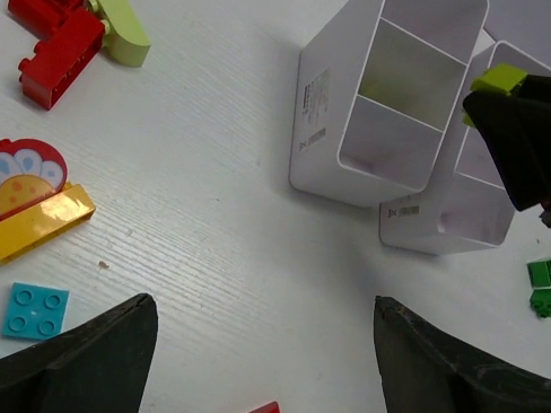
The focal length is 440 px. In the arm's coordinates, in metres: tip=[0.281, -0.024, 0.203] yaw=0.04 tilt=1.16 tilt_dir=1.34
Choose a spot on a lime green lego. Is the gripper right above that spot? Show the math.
Lime green lego: pixel (125, 42)
Where the gripper would land: (129, 325)
Offset right in the picture: about -0.025 m
Offset up in the picture: about 0.193 m
Picture right, in the arm's axes = (cos(yaw), sin(yaw)) = (cos(0.04), sin(0.04)) = (0.999, 0.040)
Picture up, in the arm's axes = (-sin(yaw), cos(yaw)) = (-0.040, 0.999)
Move = offset right * picture right + offset up * picture up = -0.025 * (0.999, 0.040) + 0.193 * (-0.040, 0.999) = (-0.033, 0.192) m
Goal = tip + move = (0.281, -0.024) + (-0.033, 0.192) = (0.248, 0.168) m
Distance to move = sqrt((-0.033)^2 + 0.192^2) = 0.195 m
Lined up (within 0.02 m)? 0.195 >= 0.02, so no
